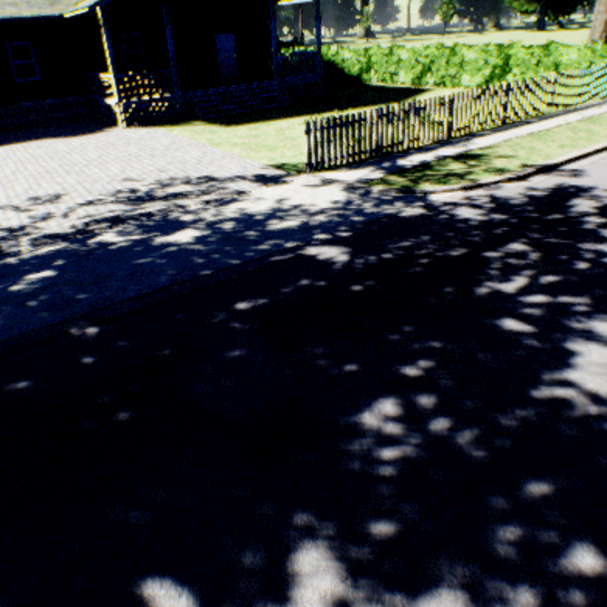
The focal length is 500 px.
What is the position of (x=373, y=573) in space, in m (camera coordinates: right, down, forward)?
(0.45, 1.78, 3.55)

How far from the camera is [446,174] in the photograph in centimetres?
1095

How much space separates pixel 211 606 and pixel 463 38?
250 ft

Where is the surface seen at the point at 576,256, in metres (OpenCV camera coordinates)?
(3.94, -0.71, 7.37)

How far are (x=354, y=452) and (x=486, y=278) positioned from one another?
3631mm

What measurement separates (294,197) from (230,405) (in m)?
6.26

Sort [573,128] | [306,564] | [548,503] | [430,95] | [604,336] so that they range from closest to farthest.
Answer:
1. [306,564]
2. [548,503]
3. [604,336]
4. [573,128]
5. [430,95]

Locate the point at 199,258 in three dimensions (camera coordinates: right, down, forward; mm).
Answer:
(-1695, -754, 7912)

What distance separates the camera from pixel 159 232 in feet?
29.7

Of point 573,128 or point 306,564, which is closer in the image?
point 306,564

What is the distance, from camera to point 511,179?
10.5 m

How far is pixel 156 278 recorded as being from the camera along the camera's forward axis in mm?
7367

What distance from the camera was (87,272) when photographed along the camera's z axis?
7.61 metres

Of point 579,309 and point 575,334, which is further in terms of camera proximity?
point 579,309

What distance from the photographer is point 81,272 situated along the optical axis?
763cm

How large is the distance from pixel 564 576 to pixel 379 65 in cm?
2709

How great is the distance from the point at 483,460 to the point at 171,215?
767cm

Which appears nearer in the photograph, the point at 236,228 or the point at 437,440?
the point at 437,440

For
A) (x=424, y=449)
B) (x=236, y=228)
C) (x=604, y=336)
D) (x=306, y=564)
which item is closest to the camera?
(x=306, y=564)

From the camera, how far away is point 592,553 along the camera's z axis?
362 centimetres

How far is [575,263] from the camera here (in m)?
7.21

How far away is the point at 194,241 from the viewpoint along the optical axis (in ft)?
27.8

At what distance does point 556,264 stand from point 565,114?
1149 centimetres
